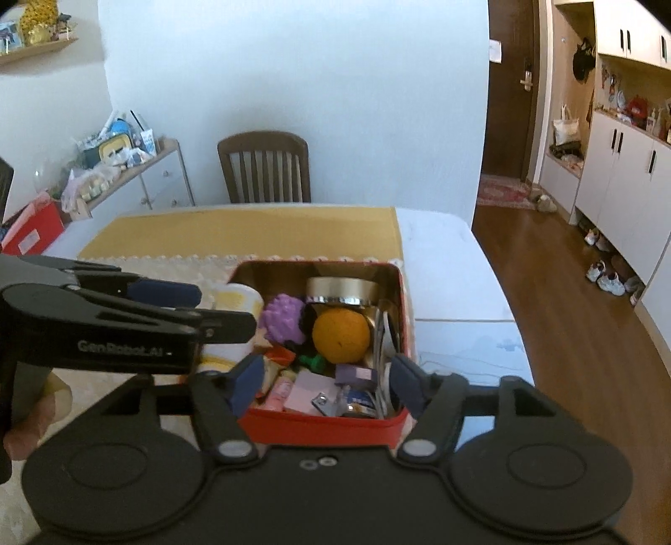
**Question:** What depth does the camera see the spot at (326,198) at? Report lengths in centimetres. Answer in a sentence.
**Answer:** The estimated depth of the spot at (326,198) from the camera is 129.8cm.

**Question:** Q: distance between the spot at (446,173) and the spot at (579,407)? Report lengths in centimetres. Answer in a sentence.
**Answer:** The distance from the spot at (446,173) to the spot at (579,407) is 113.0cm.

**Question:** What is the depth value of the spot at (382,437)? Report lengths in centimetres. Answer in a sentence.
**Answer:** From the viewpoint of this photo, the spot at (382,437) is 20.4cm away.

**Question:** Compute the depth of the spot at (376,334) in camera coordinates. Report lengths in centimetres. Answer in a sentence.
**Answer:** From where the picture was taken, the spot at (376,334) is about 28.0cm away.

**Question:** distance camera the spot at (579,407)
Report lengths in centimetres. Answer in a sentence.
**Answer:** The depth of the spot at (579,407) is 89.0cm.

**Question:** For this image, is the spot at (542,223) less than 100cm away from the camera?
**Answer:** no

